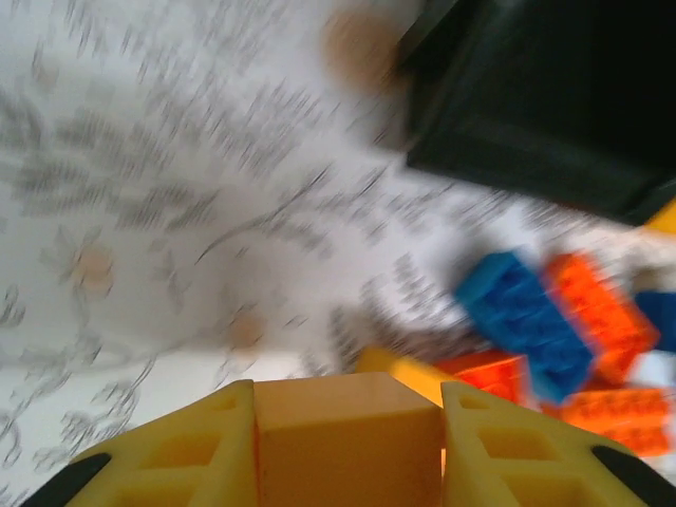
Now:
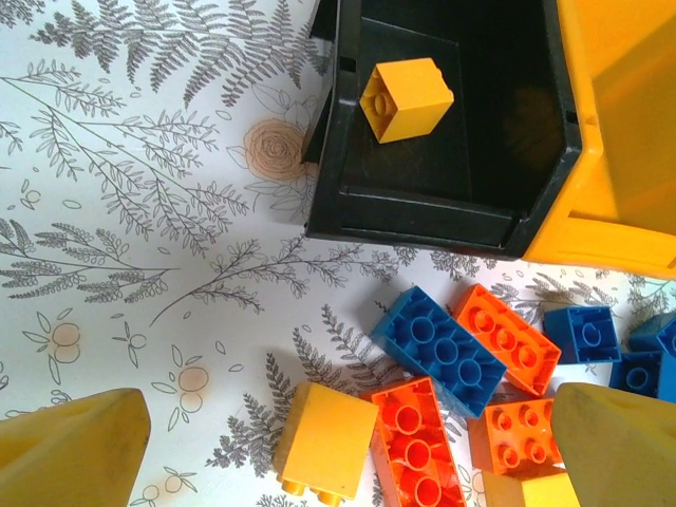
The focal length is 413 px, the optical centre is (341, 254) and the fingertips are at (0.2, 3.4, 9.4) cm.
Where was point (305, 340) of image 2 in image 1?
[376, 297]
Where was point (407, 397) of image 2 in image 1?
[496, 376]
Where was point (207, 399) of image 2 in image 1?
[261, 355]
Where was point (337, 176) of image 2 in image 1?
[467, 100]
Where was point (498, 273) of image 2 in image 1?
[595, 237]
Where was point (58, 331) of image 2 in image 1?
[86, 252]
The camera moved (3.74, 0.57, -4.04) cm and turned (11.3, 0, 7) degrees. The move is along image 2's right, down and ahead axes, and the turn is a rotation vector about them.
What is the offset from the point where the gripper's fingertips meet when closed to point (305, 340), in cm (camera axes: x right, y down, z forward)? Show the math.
Match in image 1: (376, 297)
Lens distortion: small
Corrected for the turn = (376, 297) rotated by (-11.3, 0, -7) degrees = (388, 377)
Disparity in x = 388 − 305 = 83 px
Pixels from centre = 388 − 341 = 47 px
Depth = (focal length × move right − pixels from centre × move ahead) ÷ disparity = (413 × 3.74 − 47 × (-4.04)) ÷ 83 = (1544.62 − (-189.88)) ÷ 83 = 1734.5 ÷ 83 = 20.9 cm
Right of the camera = (x − centre x) × depth ÷ focal length = (305 − 341) × 20.9 ÷ 413 = -1.8 cm
Down from the camera = (y − centre y) × depth ÷ focal length = (340 − 254) × 20.9 ÷ 413 = 4.4 cm
Offset = (right, down, depth) − fingertips = (-1.8, 4.4, 20.9) − (0.2, 3.4, 9.4) = (-2.0, 1.0, 11.5) cm
Between the fingers? no
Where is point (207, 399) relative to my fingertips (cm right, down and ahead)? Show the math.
Match in image 1: (261, 355)
Lens distortion: small
Corrected for the turn = (261, 355) rotated by (-11.3, 0, -7) degrees = (274, 457)
Disparity in x = 274 − 207 = 67 px
Pixels from centre = 274 − 341 = -67 px
Depth = (focal length × move right − pixels from centre × move ahead) ÷ disparity = (413 × 3.74 − (-67) × (-4.04)) ÷ 67 = (1544.62 − 270.68) ÷ 67 = 1273.94 ÷ 67 = 19.0 cm
Right of the camera = (x − centre x) × depth ÷ focal length = (207 − 341) × 19.0 ÷ 413 = -6.2 cm
Down from the camera = (y − centre y) × depth ÷ focal length = (399 − 254) × 19.0 ÷ 413 = 6.7 cm
Offset = (right, down, depth) − fingertips = (-6.2, 6.7, 19.0) − (0.2, 3.4, 9.4) = (-6.4, 3.3, 9.6) cm
Between the fingers? no
